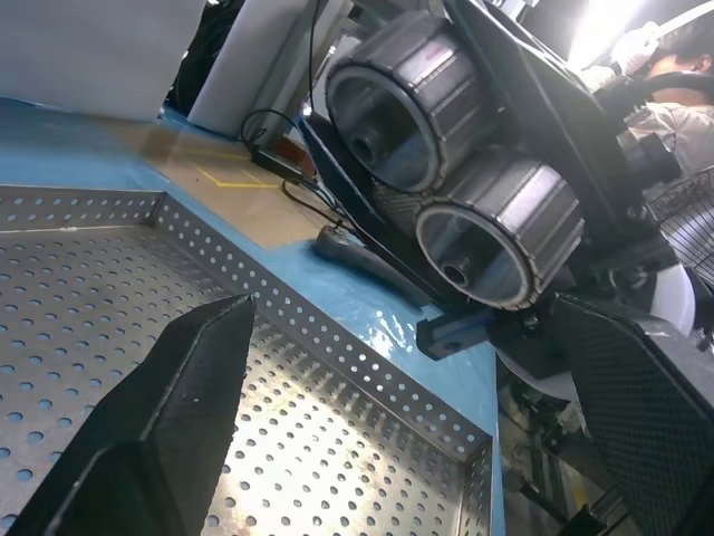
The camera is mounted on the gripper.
**What's farther from the viewpoint: pixel [242, 331] or pixel [243, 441]?**
pixel [243, 441]

**need distance pixel [114, 338] to pixel [242, 331]
Answer in millimetres.**
222 millimeters

**How far is it from pixel [629, 412] over to pixel [337, 254] (millimetres)?**
576 millimeters

**Could you figure out which of pixel [337, 254] and pixel [459, 155] is farther away?**
pixel [337, 254]

**How far does pixel [56, 382] lie from the point of view of this shot (millimetres)?**
223 millimeters

**In terms of distance from the camera, does pixel [629, 412] exceed pixel [114, 338]? Answer yes or no.**
no

**I want to know how far pixel [243, 441] is from pixel [56, 382]. Answer in millimetres.**
106 millimeters

